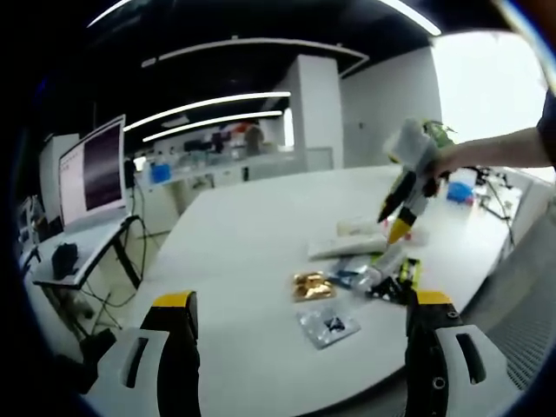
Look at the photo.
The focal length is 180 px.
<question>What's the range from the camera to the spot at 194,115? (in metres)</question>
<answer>3.818 m</answer>
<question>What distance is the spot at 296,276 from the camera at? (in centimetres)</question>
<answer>30.1 cm</answer>
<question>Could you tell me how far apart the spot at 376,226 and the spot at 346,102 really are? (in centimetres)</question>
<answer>348.5 cm</answer>
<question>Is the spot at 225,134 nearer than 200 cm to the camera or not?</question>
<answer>no</answer>
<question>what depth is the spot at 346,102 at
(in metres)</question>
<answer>3.000 m</answer>
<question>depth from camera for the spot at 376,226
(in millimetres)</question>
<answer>406 mm</answer>
